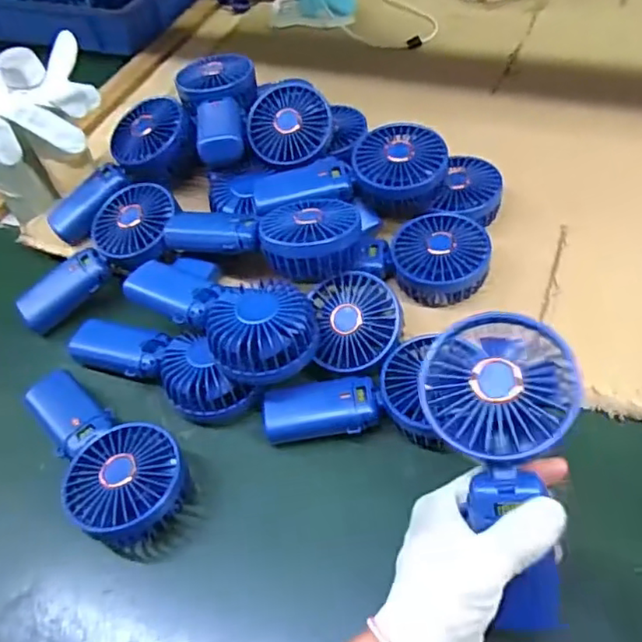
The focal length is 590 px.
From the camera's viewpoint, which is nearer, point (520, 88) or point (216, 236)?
point (216, 236)

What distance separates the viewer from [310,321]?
470 millimetres

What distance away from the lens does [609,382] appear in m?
0.474

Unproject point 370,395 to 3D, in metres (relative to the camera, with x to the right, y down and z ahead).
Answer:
(0.040, 0.060, 0.472)

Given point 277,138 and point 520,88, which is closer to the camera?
point 277,138

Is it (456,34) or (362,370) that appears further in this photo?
(456,34)

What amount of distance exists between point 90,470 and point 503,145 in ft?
1.907

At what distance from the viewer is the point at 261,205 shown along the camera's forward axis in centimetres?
55.1

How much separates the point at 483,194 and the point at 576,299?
0.130m

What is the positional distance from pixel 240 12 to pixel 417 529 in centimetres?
88.8

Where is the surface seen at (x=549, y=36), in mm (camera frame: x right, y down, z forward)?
(315, -390, 810)

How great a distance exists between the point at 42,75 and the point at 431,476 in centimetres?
49.5

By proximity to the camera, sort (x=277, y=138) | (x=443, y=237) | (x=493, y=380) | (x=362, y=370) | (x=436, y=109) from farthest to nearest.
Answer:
(x=436, y=109), (x=277, y=138), (x=443, y=237), (x=362, y=370), (x=493, y=380)

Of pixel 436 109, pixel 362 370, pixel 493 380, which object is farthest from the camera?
pixel 436 109

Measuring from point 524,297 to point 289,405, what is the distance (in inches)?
9.21

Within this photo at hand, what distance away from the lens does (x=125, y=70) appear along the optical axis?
2.897 ft

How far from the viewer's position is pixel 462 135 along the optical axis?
2.406 feet

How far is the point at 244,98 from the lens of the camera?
64.1 cm

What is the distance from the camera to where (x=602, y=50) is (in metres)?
0.789

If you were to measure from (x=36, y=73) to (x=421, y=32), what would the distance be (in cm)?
53.7

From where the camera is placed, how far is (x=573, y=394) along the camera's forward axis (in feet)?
1.046

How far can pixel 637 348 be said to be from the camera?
0.492 metres

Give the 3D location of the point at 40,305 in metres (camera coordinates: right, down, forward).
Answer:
(-0.264, -0.015, 0.565)
